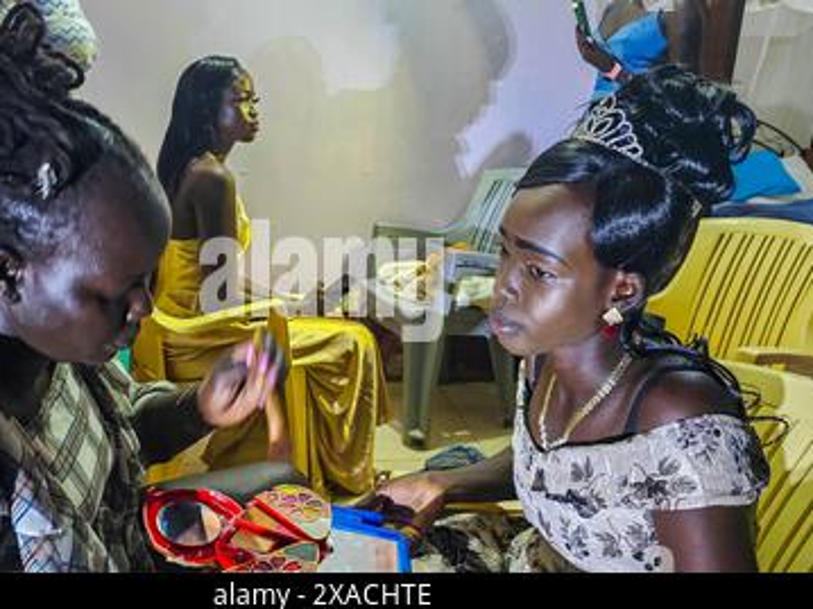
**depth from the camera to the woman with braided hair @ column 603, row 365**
48 in

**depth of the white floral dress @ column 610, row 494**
48 in

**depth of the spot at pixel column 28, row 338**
45 in

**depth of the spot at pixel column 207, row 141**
49 in

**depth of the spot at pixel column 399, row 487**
54 in

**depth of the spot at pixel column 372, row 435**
53 in

